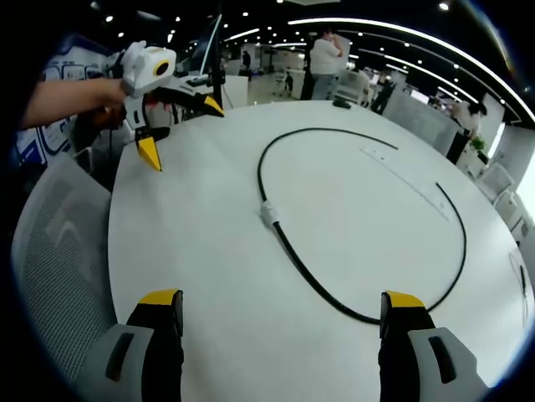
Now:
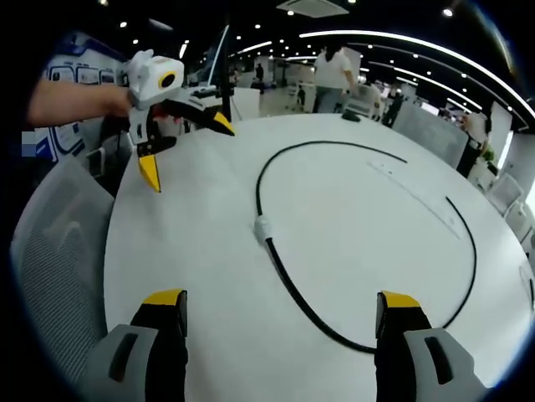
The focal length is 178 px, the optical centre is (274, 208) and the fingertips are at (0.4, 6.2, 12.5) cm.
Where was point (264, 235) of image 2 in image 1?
[270, 219]
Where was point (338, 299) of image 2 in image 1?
[343, 276]
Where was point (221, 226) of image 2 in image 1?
[227, 212]
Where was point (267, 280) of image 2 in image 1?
[277, 265]
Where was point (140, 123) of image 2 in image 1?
[135, 110]
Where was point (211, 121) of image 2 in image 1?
[202, 105]
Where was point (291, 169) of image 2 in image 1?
[289, 155]
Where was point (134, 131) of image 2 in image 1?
[131, 118]
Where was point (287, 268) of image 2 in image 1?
[295, 250]
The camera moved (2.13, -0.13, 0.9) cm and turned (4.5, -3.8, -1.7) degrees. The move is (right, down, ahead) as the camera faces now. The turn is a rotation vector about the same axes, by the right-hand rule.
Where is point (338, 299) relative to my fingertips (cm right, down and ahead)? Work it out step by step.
Match in image 1: (343, 276)
Lens distortion: noticeable, but triangulation still works here
With the camera's turn undone = (343, 276) rotated by (-4.5, 3.8, 1.7) degrees = (357, 297)
Shift in x = 357 - 338 = 19 px
Pixels from centre = 357 - 274 = 83 px
Depth = (focal length * move right - pixels from centre * move ahead) / shift = (178 * 2.13 - 83 * 0.9) / 19 = (379.14 - 74.7) / 19 = 304.44 / 19 = 16.0 cm
Right of the camera ≈ 6.8 cm
Down from the camera ≈ 9.5 cm
Offset = (right, down, depth) - fingertips = (6.8, 9.5, 16.0) - (0.4, 6.2, 12.5) = (6.4, 3.3, 3.5) cm
Is that point where the fingertips would close? no
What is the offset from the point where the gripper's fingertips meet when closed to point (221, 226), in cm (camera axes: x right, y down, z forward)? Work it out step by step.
Match in image 1: (227, 212)
Lens distortion: small
With the camera's turn undone = (227, 212) rotated by (-4.5, 3.8, 1.7) degrees = (239, 225)
Shift in x = 239 - 221 = 18 px
Pixels from centre = 239 - 274 = -35 px
Depth = (focal length * move right - pixels from centre * move ahead) / shift = (178 * 2.13 - (-35) * 0.9) / 18 = (379.14 - (-31.5)) / 18 = 410.64 / 18 = 22.8 cm
Right of the camera = (x - centre x) * depth / focal length = (221 - 274) * 22.8 / 178 = -6.8 cm
Down from the camera = (y - centre y) * depth / focal length = (226 - 208) * 22.8 / 178 = 2.3 cm
Offset = (right, down, depth) - fingertips = (-6.8, 2.3, 22.8) - (0.4, 6.2, 12.5) = (-7.2, -3.9, 10.3) cm
Is that point where the fingertips would close? no
